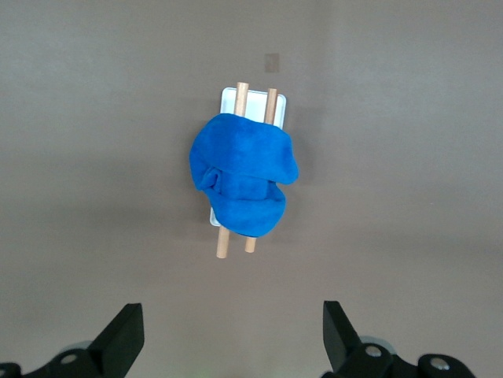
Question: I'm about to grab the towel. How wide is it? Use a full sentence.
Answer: The physical width of the towel comes out to 14.5 cm.

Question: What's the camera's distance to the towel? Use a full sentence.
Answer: The towel has a depth from the camera of 39.2 cm.

